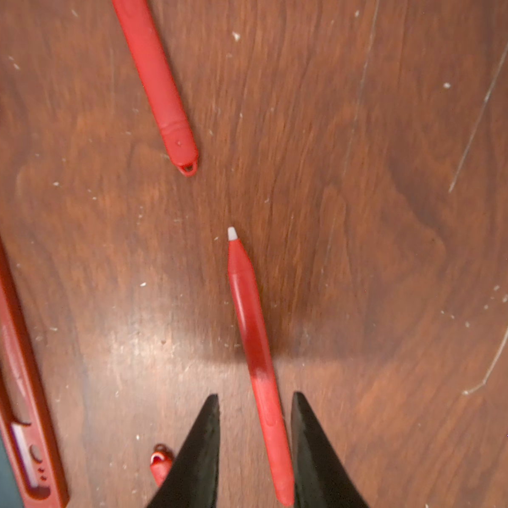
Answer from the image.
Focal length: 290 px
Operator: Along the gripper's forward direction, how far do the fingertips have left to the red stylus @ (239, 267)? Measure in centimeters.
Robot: 2.3
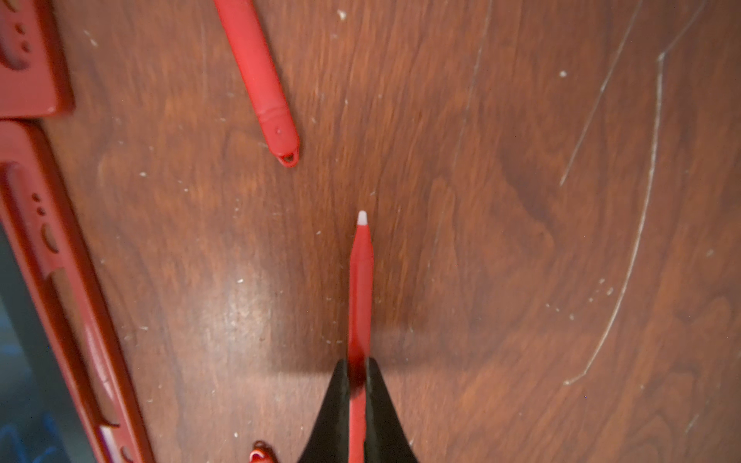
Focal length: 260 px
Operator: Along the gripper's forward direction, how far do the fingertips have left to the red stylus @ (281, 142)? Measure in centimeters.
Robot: 1.3
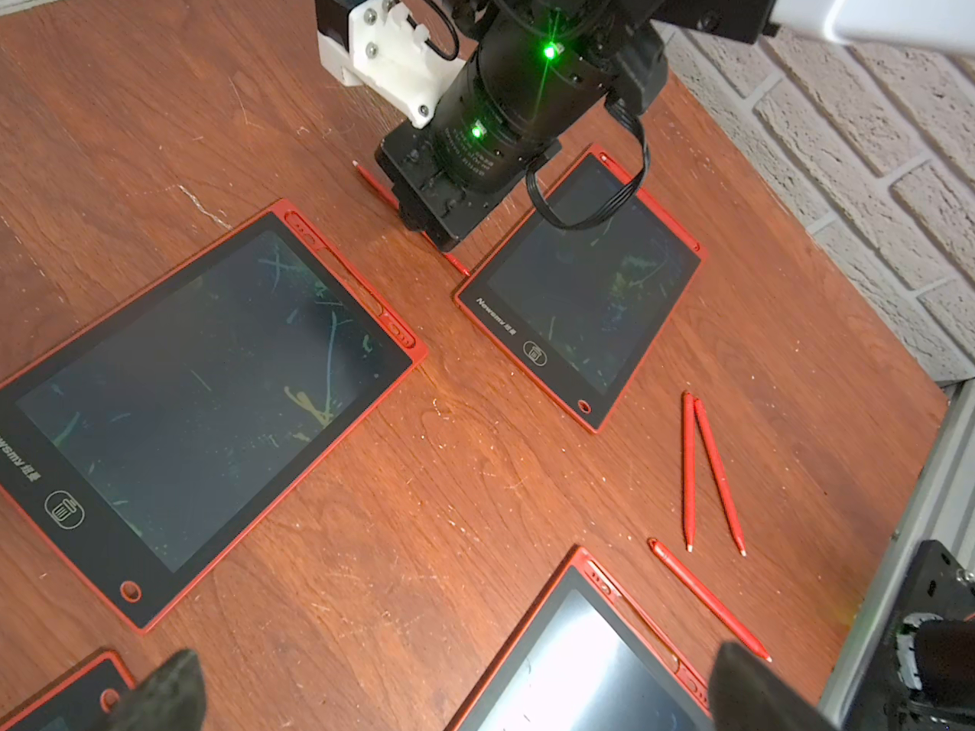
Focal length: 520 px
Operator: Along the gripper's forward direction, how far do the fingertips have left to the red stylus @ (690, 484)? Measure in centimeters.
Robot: 24.4
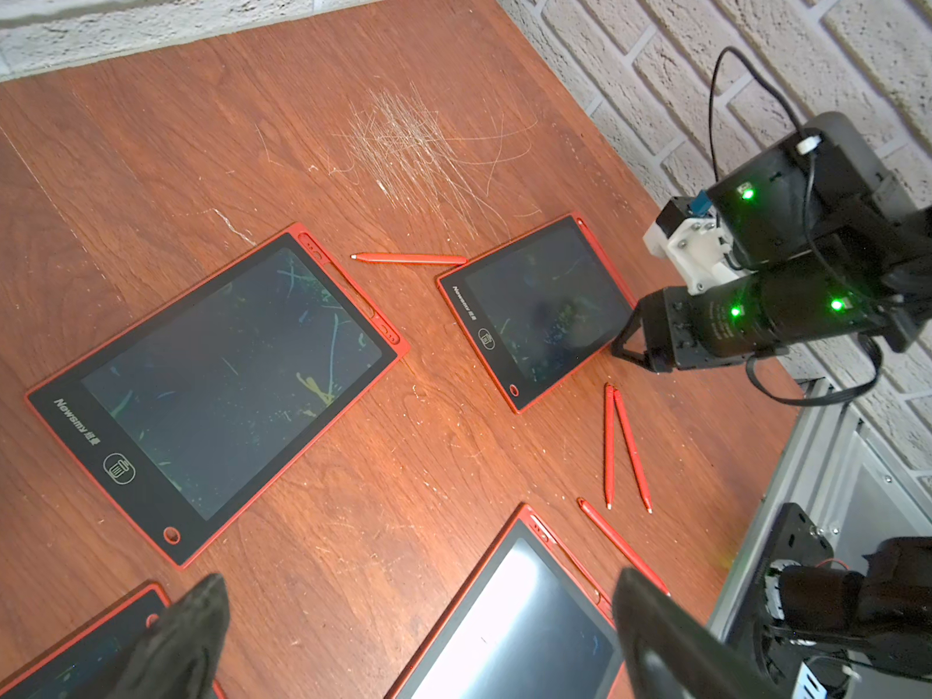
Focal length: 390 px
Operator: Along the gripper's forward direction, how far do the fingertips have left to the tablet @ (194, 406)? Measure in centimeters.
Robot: 17.0
